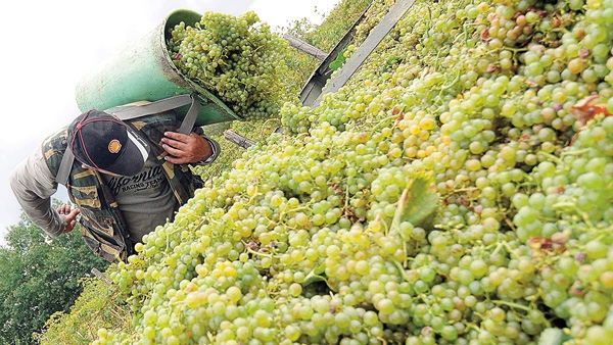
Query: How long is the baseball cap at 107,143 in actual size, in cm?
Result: 27.2 centimetres or so.
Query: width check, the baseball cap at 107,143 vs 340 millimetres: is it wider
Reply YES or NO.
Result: NO
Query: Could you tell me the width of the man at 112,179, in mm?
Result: roughly 528 millimetres
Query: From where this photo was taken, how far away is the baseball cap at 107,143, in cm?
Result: I'd say 180.0 centimetres.
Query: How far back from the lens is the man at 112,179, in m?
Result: It's roughly 1.965 metres from the lens.
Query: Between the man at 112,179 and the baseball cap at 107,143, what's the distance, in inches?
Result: I'd say 8.1 inches.
